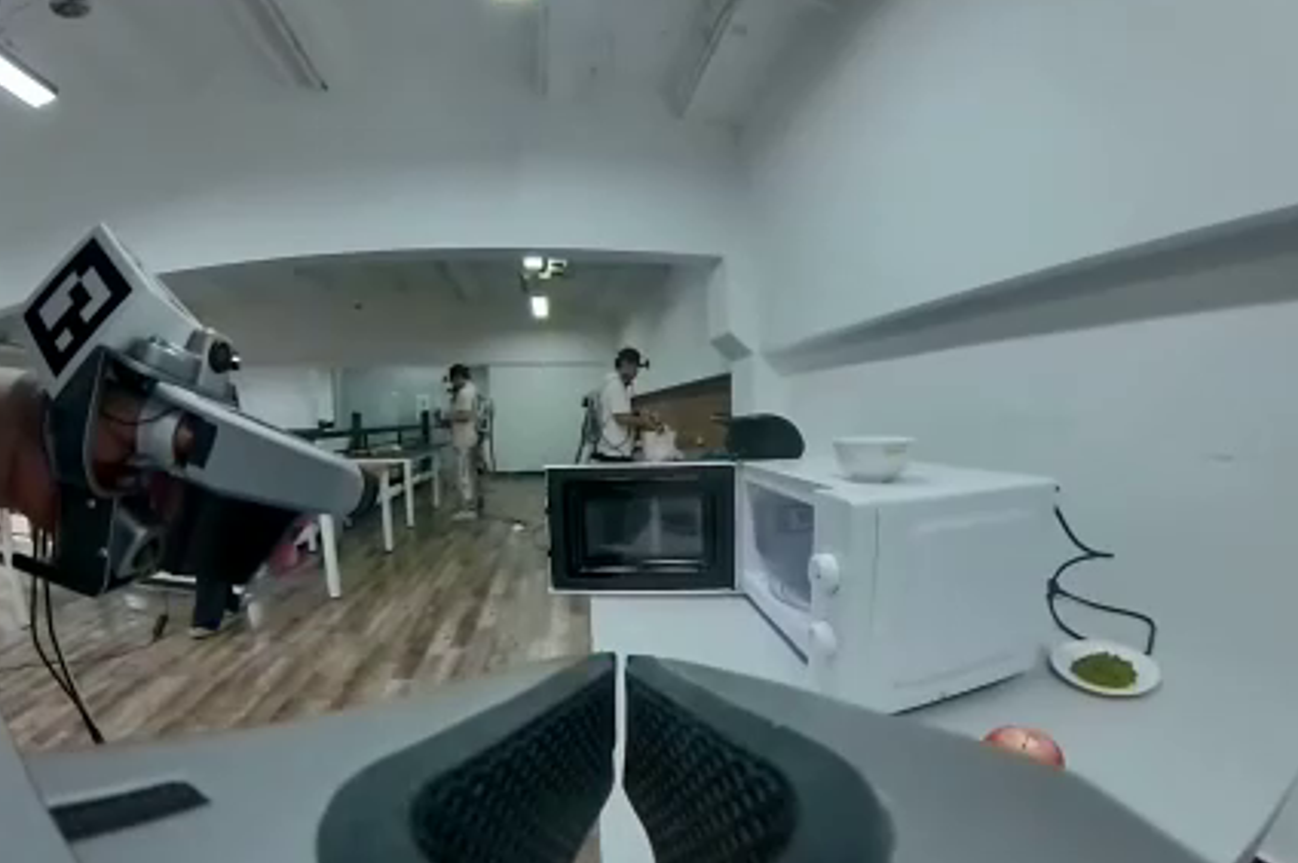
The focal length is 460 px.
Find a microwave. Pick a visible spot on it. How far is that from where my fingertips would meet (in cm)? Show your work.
Where the fingertips would meet: pixel (598, 648), depth: about 10.7 cm
Microwave: pixel (626, 524), depth: about 85.7 cm
Ahead = object depth - fingertip depth = 85.7 - 10.7 = 75.0 cm
Right of the fingertips: about 0.4 cm
Down from the fingertips: about 12.4 cm
Straight-line distance = sqrt(ahead^2 + right^2 + down^2) = sqrt(75.0^2 + 0.4^2 + 12.4^2) = 76.0 cm
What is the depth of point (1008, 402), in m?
1.271
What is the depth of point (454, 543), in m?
3.963
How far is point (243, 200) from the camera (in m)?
2.394
